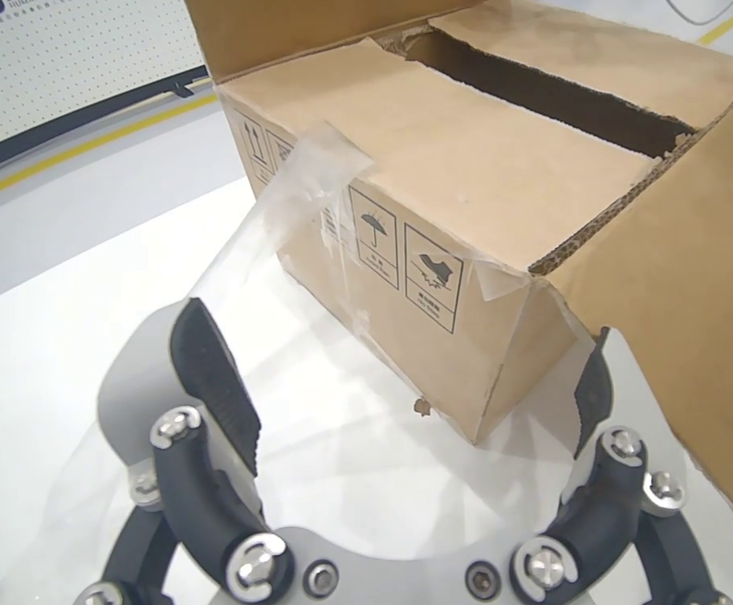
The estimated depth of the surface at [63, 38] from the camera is 169.7 centimetres.
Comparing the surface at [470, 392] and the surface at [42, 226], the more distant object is the surface at [42, 226].
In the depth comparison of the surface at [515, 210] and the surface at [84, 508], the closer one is the surface at [515, 210].
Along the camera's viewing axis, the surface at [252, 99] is 22.6 centimetres out.
